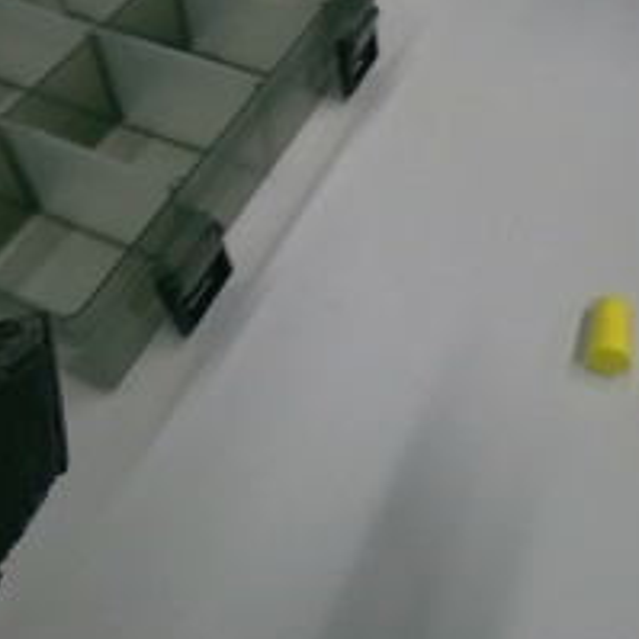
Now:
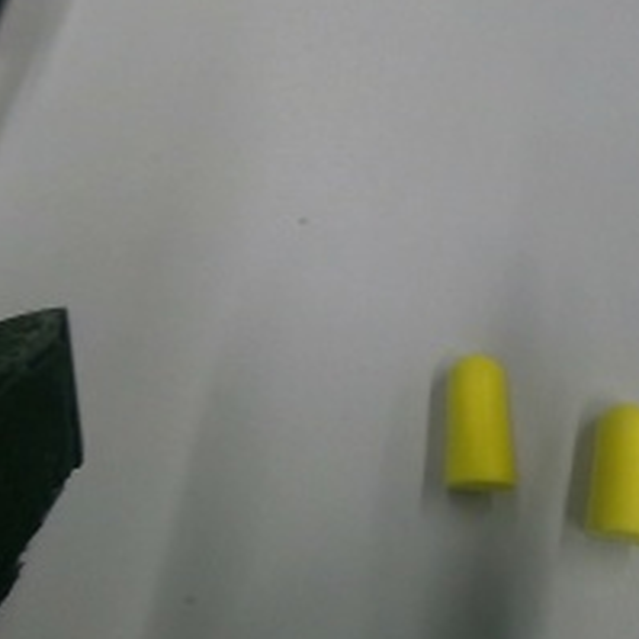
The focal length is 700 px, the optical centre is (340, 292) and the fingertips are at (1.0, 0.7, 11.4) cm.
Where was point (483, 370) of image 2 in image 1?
[617, 298]
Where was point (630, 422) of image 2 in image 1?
out of view
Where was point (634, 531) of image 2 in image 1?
out of view
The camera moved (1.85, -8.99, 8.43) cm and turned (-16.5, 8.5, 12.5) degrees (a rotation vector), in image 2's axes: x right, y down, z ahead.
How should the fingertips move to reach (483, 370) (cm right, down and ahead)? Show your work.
Same point in image 1: (617, 298)
Lens distortion: small
Without the rotation = (617, 298) rotated by (16.5, -8.5, -12.5) degrees = (486, 46)
Shift in y = 46 - 370 = -324 px
Pixels from centre = 46 - 292 = -246 px
Depth = (focal length * move down - pixels from centre * move ahead) / shift = (700 * (-8.99) - (-246) * 8.43) / (-324) = (-6293 - (-2073.78)) / (-324) = -4219.22 / (-324) = 13.0 cm
Right of the camera = (x - centre x) * depth / focal length = (483 - 340) * 13.0 / 700 = 2.7 cm
Down from the camera = (y - centre y) * depth / focal length = (370 - 292) * 13.0 / 700 = 1.4 cm
Offset = (right, down, depth) - fingertips = (2.7, 1.4, 13.0) - (1.0, 0.7, 11.4) = (1.7, 0.7, 1.6) cm
Between the fingers? maybe
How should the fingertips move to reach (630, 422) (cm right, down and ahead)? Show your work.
Same point in image 1: out of view, so can't triangulate
Depth by eye ~ 13.0 cm
Right of the camera = (x - centre x) * depth / focal length = (630 - 340) * 13.0 / 700 = 5.4 cm
Down from the camera = (y - centre y) * depth / focal length = (422 - 292) * 13.0 / 700 = 2.4 cm
Offset = (right, down, depth) - fingertips = (5.4, 2.4, 13.0) - (1.0, 0.7, 11.4) = (4.4, 1.7, 1.6) cm
Between the fingers? no
